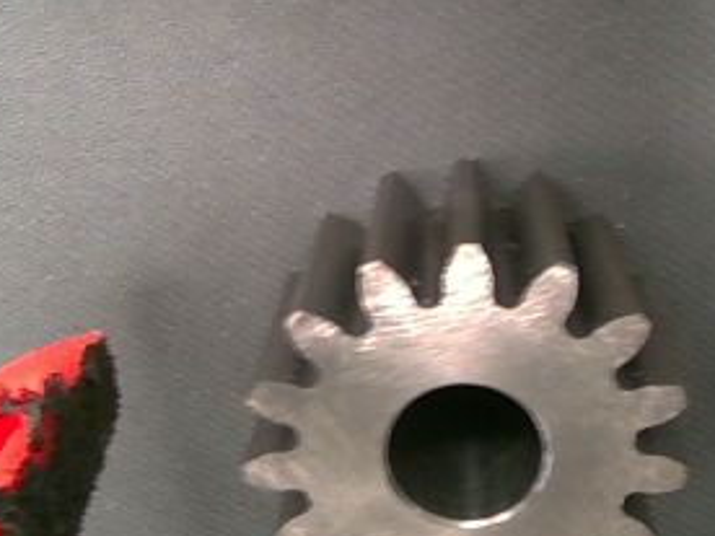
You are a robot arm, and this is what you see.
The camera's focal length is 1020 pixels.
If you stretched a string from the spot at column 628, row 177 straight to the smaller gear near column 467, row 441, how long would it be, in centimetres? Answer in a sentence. As the crow flies, the spot at column 628, row 177 to the smaller gear near column 467, row 441 is 3.4 cm.
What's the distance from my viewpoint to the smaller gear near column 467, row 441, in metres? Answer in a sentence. The depth of the smaller gear near column 467, row 441 is 0.107 m.
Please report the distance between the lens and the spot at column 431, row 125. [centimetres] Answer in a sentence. The range from the camera to the spot at column 431, row 125 is 11.0 cm.
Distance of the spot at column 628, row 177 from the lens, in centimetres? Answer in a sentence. The spot at column 628, row 177 lies at roughly 11.1 cm from the camera.
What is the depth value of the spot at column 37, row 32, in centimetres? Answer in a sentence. In camera coordinates, the spot at column 37, row 32 has a depth of 10.9 cm.
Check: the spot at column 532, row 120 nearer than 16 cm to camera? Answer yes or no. yes
